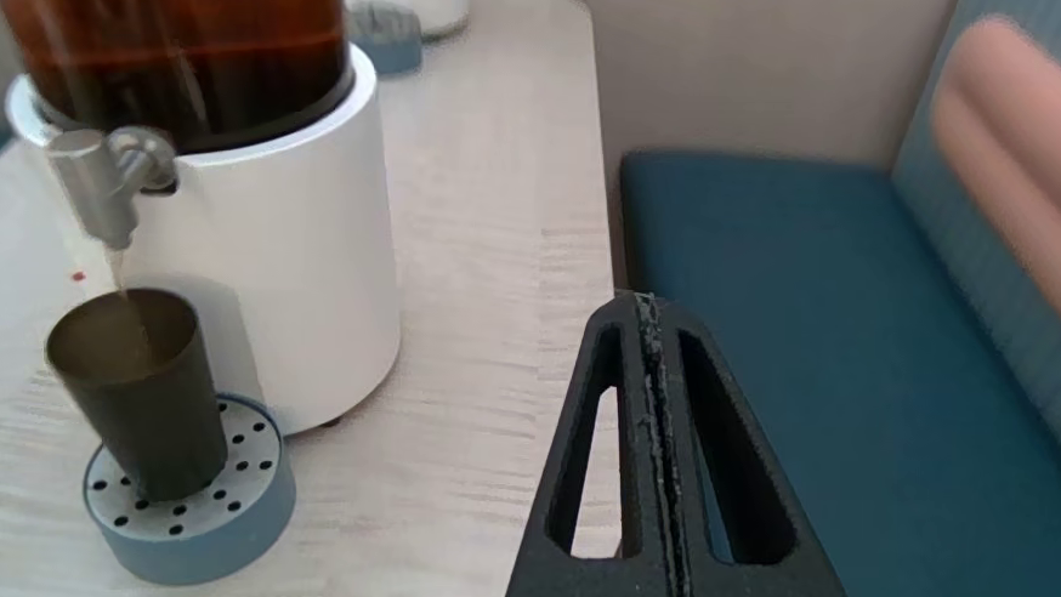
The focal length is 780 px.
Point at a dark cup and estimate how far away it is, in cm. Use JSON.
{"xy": [136, 394], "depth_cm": 41.1}
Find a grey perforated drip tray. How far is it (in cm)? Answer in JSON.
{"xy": [191, 517], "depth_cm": 46.9}
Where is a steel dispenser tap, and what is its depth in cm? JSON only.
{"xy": [106, 177], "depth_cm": 37.1}
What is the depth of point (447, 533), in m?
0.528
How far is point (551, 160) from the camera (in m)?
0.883
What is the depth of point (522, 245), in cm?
76.7
